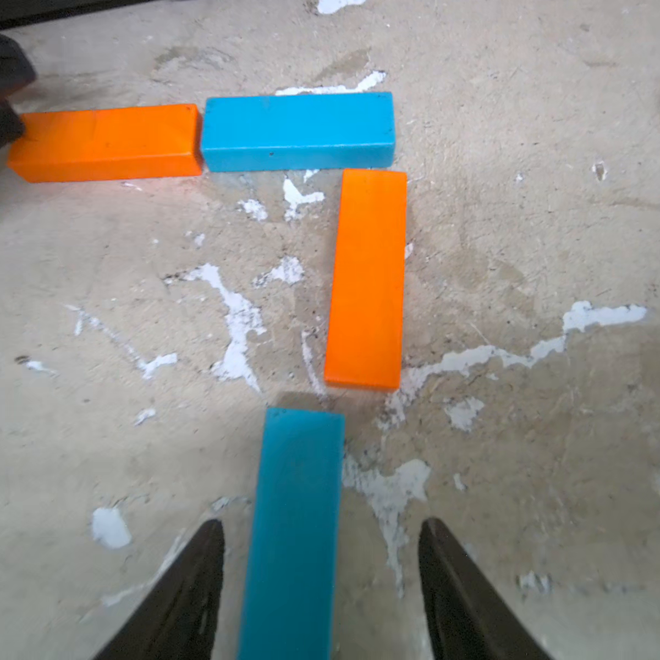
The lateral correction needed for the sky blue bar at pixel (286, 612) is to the left.
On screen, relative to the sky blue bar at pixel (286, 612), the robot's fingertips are higher.
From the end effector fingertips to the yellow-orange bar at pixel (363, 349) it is 7cm.
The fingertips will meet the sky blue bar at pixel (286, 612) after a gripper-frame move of 1cm to the left, 4cm down and 1cm forward.
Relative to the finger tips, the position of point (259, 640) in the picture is lower.
